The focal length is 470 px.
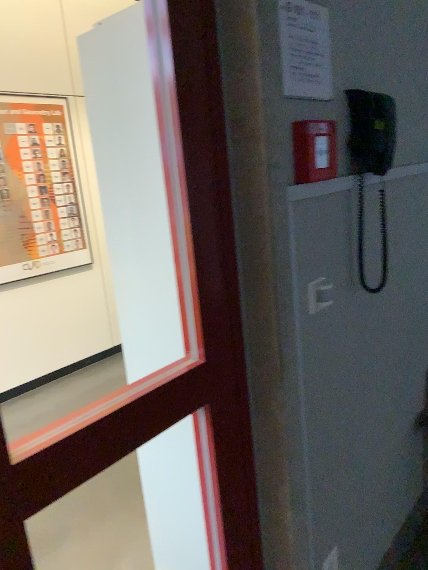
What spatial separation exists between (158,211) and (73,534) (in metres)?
1.54

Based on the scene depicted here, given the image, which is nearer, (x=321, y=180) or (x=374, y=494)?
(x=321, y=180)

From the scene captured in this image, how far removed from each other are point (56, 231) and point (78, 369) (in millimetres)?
1123

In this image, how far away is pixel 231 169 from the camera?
968mm

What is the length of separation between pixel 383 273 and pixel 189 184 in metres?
0.81

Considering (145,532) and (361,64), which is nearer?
(361,64)

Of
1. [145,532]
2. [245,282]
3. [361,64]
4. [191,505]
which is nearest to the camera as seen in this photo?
[245,282]

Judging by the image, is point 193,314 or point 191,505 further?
point 191,505

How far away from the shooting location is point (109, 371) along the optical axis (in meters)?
3.83

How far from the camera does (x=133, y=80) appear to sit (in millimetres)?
1253

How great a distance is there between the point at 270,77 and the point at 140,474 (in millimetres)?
1433

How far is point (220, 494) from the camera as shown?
104 centimetres

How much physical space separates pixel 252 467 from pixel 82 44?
4.35 feet

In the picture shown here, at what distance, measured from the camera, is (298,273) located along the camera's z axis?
1107 mm

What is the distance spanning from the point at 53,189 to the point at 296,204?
2.93 metres

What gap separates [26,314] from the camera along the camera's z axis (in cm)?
354

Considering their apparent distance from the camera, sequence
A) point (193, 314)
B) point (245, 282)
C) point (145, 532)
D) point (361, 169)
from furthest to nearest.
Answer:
point (145, 532), point (361, 169), point (245, 282), point (193, 314)

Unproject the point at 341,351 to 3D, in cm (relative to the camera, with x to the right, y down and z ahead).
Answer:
(36, 20, 133)

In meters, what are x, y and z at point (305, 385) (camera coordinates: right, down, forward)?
(0.23, 0.26, 1.16)

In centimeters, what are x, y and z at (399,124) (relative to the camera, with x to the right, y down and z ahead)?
(57, -48, 146)

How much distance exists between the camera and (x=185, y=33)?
33.3 inches

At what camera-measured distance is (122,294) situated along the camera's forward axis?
1.51 meters

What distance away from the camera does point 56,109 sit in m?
3.56
